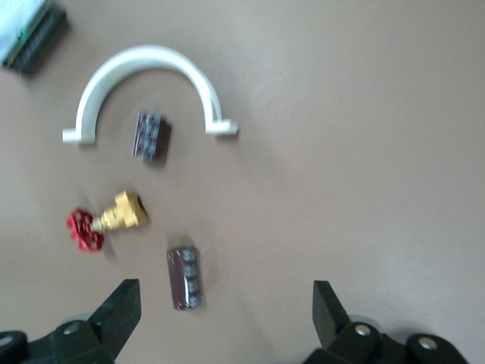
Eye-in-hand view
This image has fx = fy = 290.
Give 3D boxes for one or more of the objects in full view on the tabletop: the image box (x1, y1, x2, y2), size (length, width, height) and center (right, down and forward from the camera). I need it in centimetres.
- dark red cylinder: [167, 247, 202, 310], [6.4, 2.9, 2.2], [-6.1, 10.2, 31.5] cm
- brass valve: [91, 191, 147, 233], [5.4, 3.8, 2.9], [-13.5, 3.8, 32.7] cm
- white plastic arch: [63, 46, 239, 143], [19.6, 10.9, 2.5], [-10.2, -10.0, 32.1] cm

